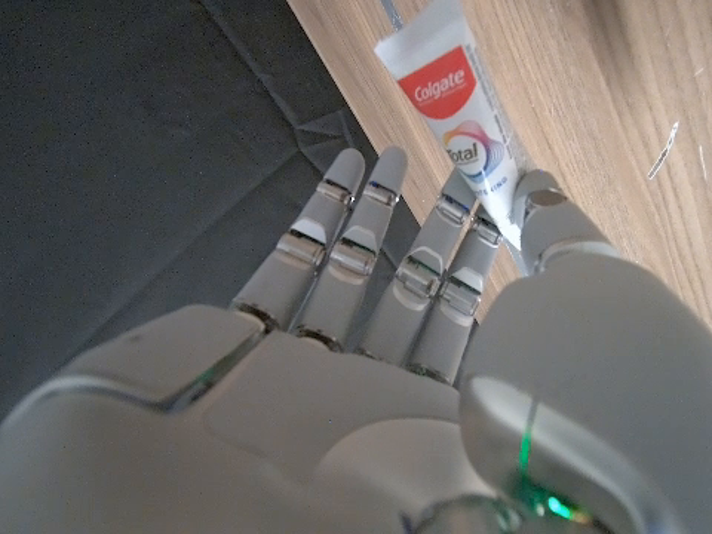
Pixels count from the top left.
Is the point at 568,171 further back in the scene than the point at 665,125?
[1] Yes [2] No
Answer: 1
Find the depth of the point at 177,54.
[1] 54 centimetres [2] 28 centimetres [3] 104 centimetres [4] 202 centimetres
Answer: 1
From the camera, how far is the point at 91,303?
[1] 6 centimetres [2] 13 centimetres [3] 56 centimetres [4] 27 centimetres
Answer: 3
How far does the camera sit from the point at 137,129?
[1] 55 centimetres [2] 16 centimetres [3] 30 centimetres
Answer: 1
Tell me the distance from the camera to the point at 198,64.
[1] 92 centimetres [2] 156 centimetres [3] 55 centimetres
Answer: 3
